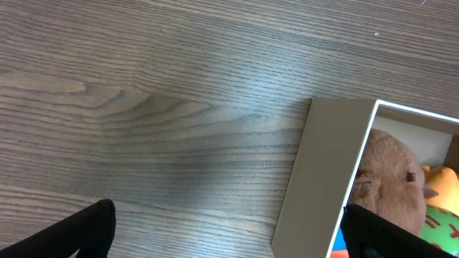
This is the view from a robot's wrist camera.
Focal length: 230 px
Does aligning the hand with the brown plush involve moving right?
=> yes
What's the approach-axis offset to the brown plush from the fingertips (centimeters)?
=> That'd be 6.1 cm.
